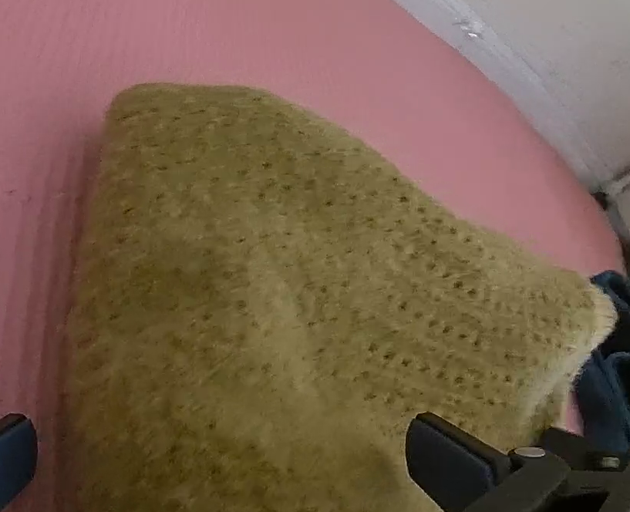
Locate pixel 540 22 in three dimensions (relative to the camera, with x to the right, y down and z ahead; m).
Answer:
(0.330, -0.331, 0.741)

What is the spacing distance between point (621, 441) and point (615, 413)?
0.026m

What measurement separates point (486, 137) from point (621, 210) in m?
0.557

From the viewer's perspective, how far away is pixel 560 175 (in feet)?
2.877

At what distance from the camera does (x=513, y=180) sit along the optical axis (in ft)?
2.092

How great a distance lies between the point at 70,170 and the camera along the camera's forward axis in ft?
0.675

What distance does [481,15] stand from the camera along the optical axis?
72.4 centimetres

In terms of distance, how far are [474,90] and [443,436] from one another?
2.247 feet

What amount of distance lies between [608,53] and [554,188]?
0.807ft

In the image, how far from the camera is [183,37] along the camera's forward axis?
1.000 feet

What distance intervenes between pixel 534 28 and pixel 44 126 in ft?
2.440

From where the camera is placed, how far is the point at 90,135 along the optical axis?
22.2 cm

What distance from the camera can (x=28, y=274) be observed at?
172mm

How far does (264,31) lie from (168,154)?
251mm

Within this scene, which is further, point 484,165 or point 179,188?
point 484,165

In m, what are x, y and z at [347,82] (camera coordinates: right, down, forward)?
(0.027, -0.133, 0.432)

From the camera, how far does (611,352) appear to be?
479 mm

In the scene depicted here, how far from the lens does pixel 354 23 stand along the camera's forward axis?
1.721ft

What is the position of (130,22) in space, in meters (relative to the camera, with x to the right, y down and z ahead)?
(-0.094, -0.125, 0.279)
